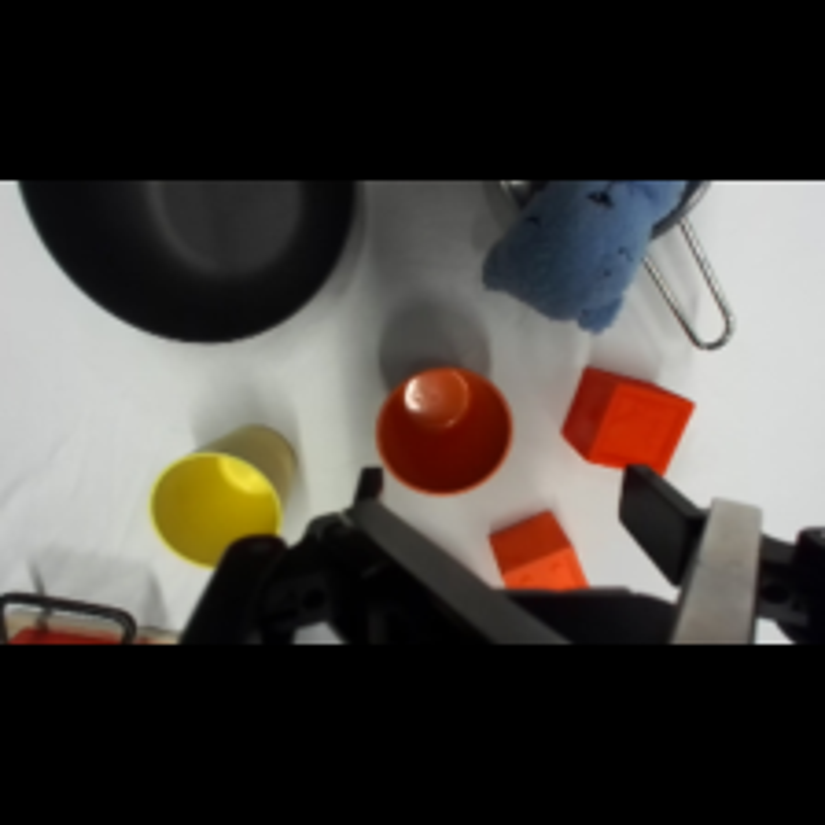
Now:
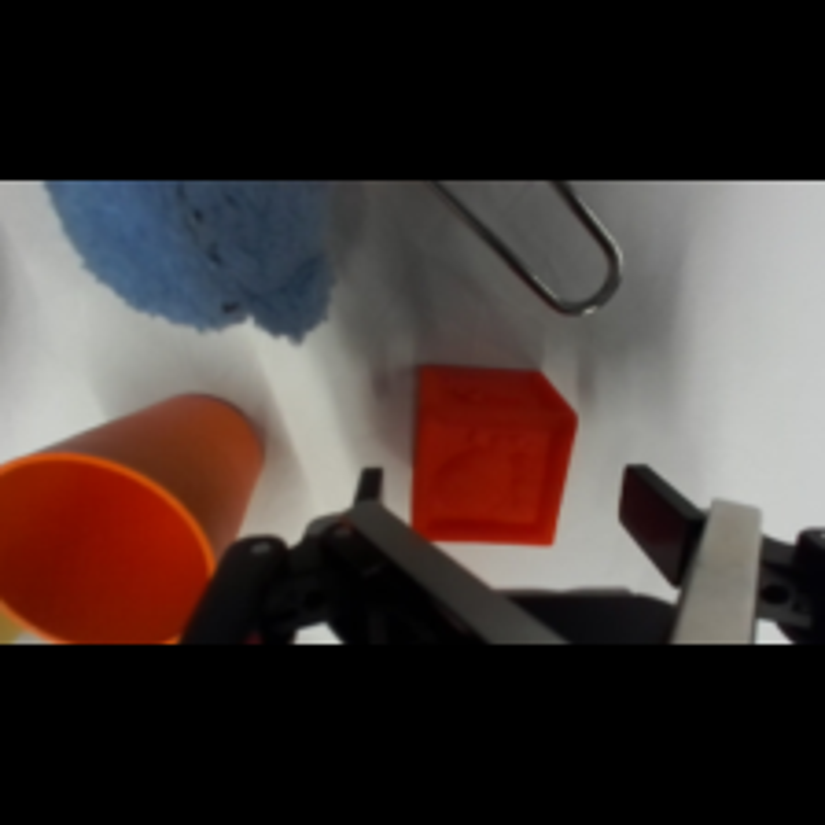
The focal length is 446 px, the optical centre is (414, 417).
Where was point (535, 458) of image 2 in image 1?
[665, 423]
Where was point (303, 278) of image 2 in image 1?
[611, 306]
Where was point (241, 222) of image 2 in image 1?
[612, 279]
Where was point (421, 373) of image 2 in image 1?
[590, 371]
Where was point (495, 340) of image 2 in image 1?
[632, 360]
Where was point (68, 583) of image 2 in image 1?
[392, 452]
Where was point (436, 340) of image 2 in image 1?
[599, 354]
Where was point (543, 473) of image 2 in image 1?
[666, 432]
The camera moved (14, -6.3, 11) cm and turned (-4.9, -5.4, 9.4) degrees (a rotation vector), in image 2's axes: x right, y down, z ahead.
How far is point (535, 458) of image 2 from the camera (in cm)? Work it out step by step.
In image 1: (665, 423)
Lens distortion: small
Corrected for the turn = (665, 423) rotated by (4.9, 5.4, -9.4) degrees = (720, 337)
Shift in x = 720 - 535 = 185 px
Pixels from centre = 720 - 414 = 306 px
Depth = (focal length * move right - pixels from centre * move ahead) / shift = (446 * 14 - 306 * 11) / 185 = (6244 - 3366) / 185 = 2878 / 185 = 15.6 cm
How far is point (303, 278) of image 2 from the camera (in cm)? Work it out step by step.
In image 1: (611, 306)
Lens distortion: small
Corrected for the turn = (611, 306) rotated by (4.9, 5.4, -9.4) degrees = (644, 221)
Shift in x = 644 - 303 = 341 px
Pixels from centre = 644 - 414 = 230 px
Depth = (focal length * move right - pixels from centre * move ahead) / shift = (446 * 14 - 230 * 11) / 341 = (6244 - 2530) / 341 = 3714 / 341 = 10.9 cm
